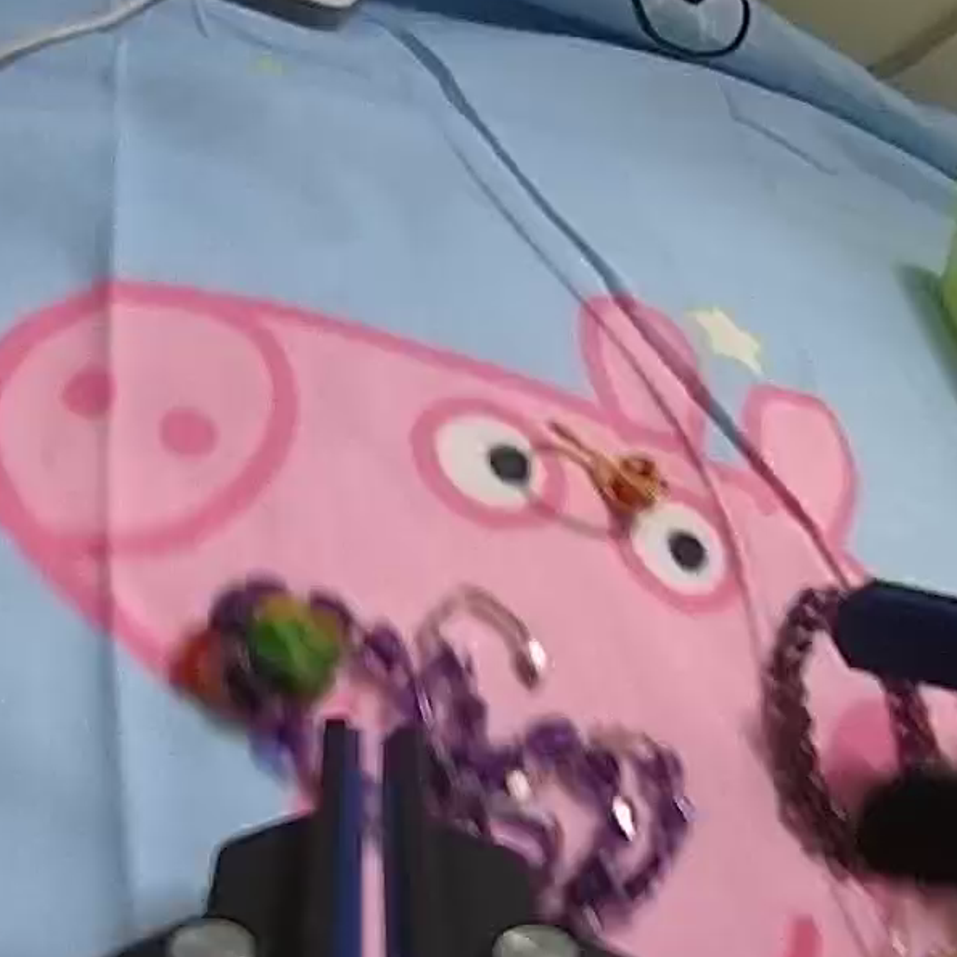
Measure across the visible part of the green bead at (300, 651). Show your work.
Actual span ≈ 1.5 cm
Edge pixels: (250, 622), (334, 672)
Span in the image = √((334 - 250)² + (672 - 622)²) = 98 px
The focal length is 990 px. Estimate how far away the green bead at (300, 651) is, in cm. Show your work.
Distance from the camera = focal length × actual span / span in the image = 990 × 1.5 / 98 = 15.2 cm
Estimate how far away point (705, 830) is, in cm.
16.3
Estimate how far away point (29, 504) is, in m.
0.158
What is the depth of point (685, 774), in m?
0.169
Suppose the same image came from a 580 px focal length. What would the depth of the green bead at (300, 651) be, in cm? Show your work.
Distance from the camera = focal length × actual span / span in the image = 580 × 1.5 / 98 = 8.9 cm
